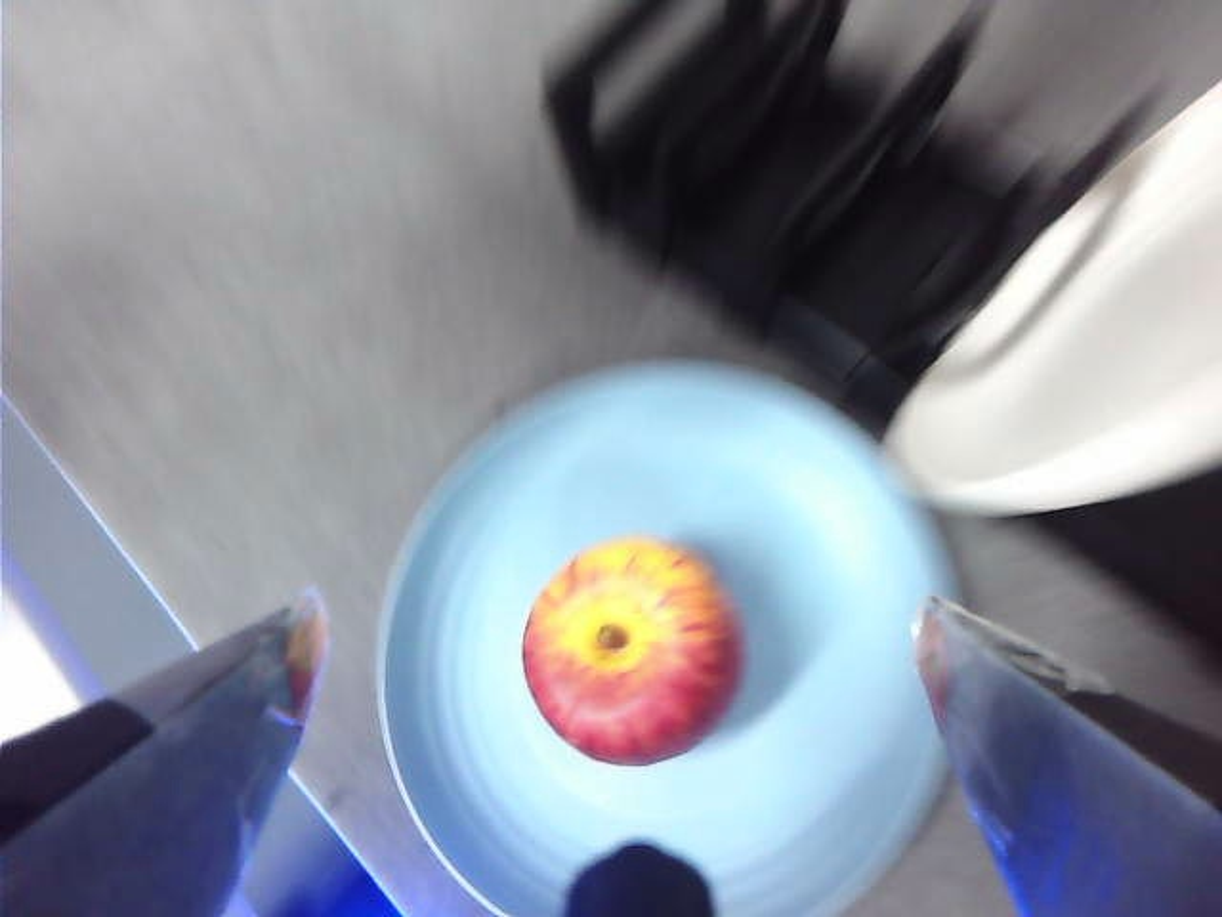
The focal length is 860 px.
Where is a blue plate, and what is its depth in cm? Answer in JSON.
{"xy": [808, 791], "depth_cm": 28.9}
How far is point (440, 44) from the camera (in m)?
0.443
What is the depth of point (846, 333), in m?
0.340
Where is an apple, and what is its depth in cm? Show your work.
Location: (631, 644)
Edge pixels: (632, 537), (632, 763)
Size in pixels = 763 - 537 = 226 px
True size ≈ 6.5 cm
Distance from the camera = focal length * true size / size in pixels = 860 * 6.5 / 226 = 24.7 cm
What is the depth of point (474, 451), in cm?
33.0
